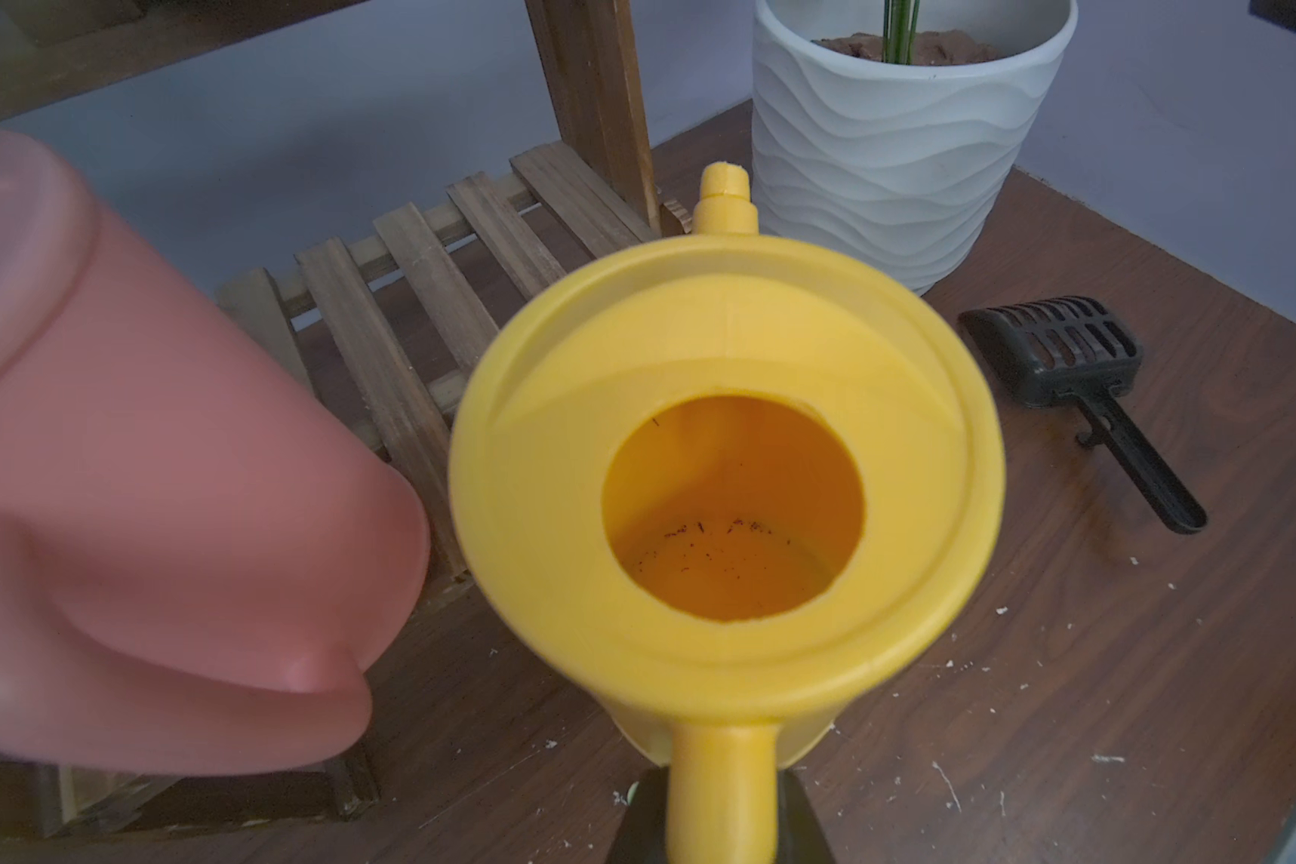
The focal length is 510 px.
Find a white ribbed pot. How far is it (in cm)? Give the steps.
Pixel: (888, 146)
Opposite edges: (753, 146), (1019, 146)
Span in the image = 1019 - 753 = 266 px
Actual span ≈ 18.0 cm
Distance from the camera = focal length * actual span / span in the image = 510 * 18.0 / 266 = 34.5 cm
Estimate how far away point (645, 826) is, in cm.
6.7
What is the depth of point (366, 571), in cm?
14.8
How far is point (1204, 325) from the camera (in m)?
0.435
